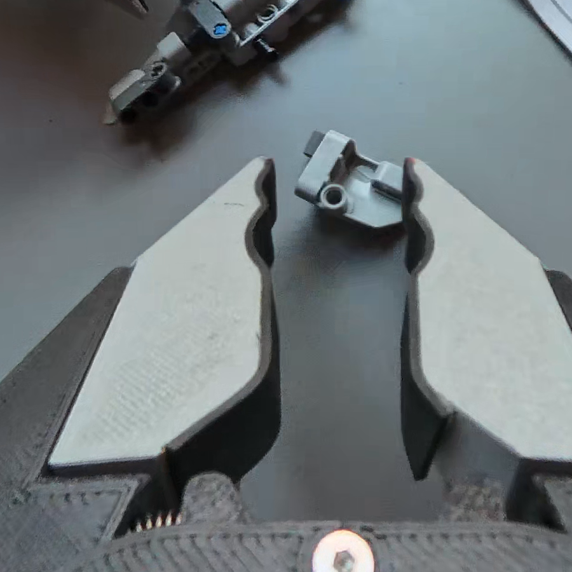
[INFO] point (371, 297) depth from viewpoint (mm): 155
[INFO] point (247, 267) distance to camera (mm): 96
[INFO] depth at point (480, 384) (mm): 73
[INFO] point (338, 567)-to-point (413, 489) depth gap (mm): 89
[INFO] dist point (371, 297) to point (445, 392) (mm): 84
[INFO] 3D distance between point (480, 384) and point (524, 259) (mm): 32
